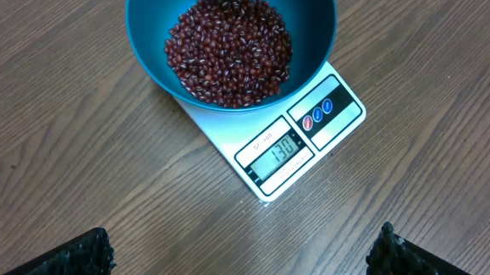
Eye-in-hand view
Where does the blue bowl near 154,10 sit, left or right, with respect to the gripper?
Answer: Left, as far as I can tell.
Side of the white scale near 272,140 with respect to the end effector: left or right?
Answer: Hmm, right.
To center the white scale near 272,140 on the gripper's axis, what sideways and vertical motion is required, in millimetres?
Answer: You'd move 27mm to the right and 47mm down.
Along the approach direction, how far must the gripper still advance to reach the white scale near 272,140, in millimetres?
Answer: About 188mm along the axis.
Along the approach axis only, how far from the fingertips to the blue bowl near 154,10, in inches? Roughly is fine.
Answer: I'd say 8in.
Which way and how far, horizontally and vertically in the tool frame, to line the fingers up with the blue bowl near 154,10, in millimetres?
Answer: The gripper should go 84mm to the left and 75mm up.
